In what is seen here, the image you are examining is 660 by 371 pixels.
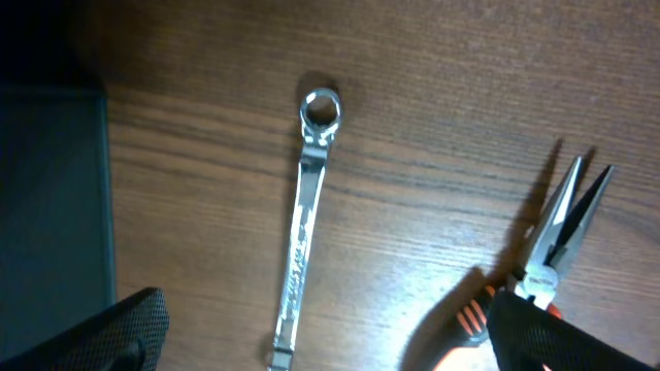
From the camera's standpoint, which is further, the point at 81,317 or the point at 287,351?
the point at 287,351

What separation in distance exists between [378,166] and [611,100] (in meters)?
0.107

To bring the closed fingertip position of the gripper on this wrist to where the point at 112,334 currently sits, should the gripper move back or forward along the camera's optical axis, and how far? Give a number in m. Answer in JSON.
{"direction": "back", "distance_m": 0.022}

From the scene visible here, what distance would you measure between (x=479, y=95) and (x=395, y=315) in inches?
4.75

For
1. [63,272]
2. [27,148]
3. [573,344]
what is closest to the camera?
[573,344]

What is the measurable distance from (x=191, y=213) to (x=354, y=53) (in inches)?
4.36

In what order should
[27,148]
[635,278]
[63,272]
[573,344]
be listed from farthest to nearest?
[635,278] → [63,272] → [27,148] → [573,344]

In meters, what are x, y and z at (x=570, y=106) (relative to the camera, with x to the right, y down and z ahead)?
(0.110, -0.035, 0.150)

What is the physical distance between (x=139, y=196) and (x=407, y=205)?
13.4 cm

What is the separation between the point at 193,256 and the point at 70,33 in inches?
4.60

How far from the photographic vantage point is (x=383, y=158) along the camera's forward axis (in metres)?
0.158

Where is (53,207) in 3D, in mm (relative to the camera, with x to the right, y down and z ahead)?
(-108, 9, 131)

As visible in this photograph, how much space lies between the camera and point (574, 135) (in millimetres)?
153

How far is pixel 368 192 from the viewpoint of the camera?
0.163 m

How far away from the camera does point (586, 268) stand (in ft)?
0.563

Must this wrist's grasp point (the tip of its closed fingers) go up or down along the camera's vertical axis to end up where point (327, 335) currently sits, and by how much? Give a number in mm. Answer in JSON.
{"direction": "down", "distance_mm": 50}

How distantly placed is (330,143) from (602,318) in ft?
0.576

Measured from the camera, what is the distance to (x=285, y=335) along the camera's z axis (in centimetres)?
18.8

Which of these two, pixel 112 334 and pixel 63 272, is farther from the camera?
pixel 63 272

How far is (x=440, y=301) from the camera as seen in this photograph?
0.179m

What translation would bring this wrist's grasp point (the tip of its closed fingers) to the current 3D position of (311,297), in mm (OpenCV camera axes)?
(-8, 26, 86)

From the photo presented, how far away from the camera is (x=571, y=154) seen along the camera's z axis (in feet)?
0.510

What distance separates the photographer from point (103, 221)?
0.165 meters

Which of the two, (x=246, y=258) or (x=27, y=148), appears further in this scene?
(x=246, y=258)

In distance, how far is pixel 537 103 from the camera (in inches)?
5.89

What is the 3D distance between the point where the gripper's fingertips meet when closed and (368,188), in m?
0.078

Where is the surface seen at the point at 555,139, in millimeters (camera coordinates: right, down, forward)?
(106, -21, 154)
